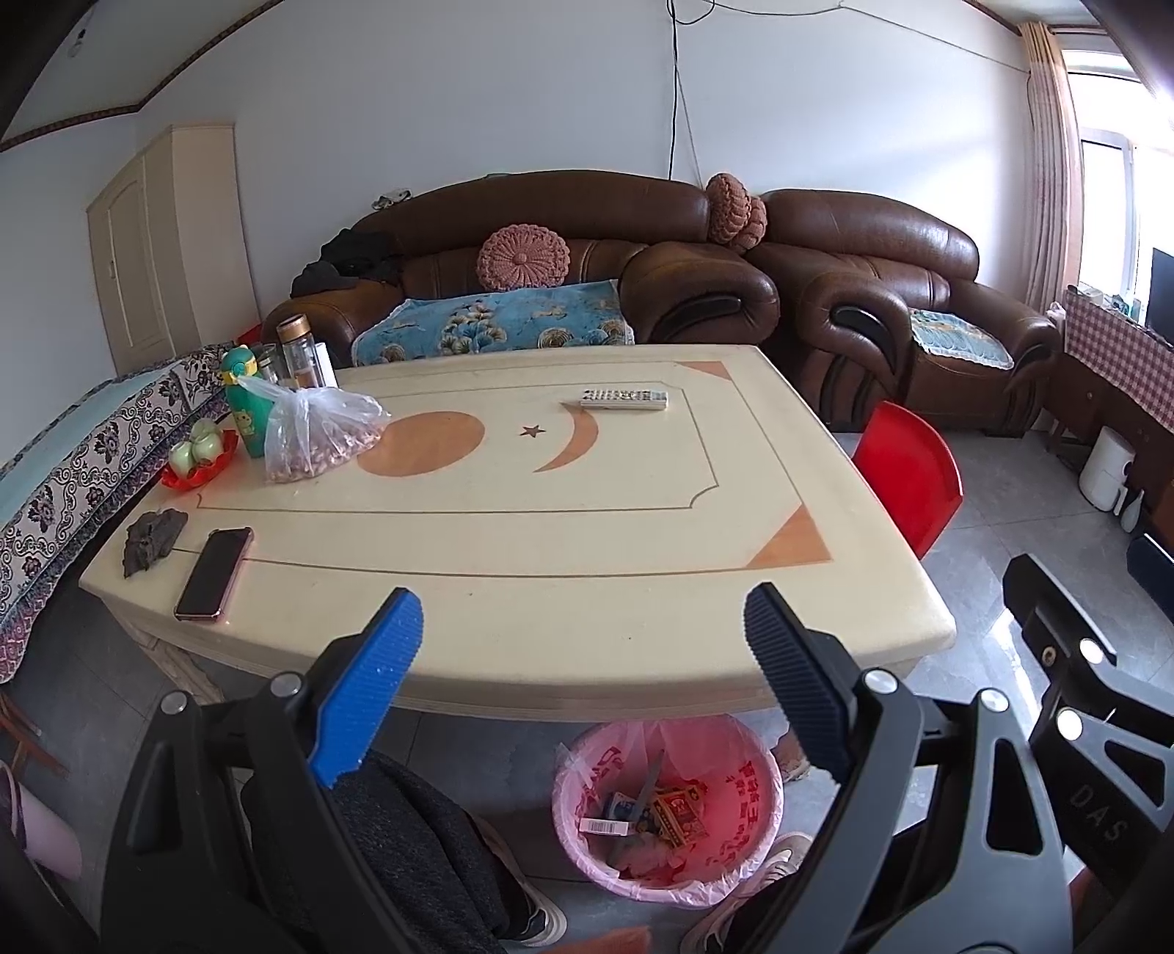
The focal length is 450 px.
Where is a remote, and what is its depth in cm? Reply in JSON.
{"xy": [624, 398], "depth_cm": 72.7}
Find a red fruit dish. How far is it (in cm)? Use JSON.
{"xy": [199, 463], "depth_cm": 61.3}
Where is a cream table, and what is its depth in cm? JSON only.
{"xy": [514, 514], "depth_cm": 52.6}
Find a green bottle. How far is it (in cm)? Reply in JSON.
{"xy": [243, 404], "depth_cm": 62.0}
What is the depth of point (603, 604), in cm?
41.1
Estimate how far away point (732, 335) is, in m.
1.331
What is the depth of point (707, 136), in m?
1.682
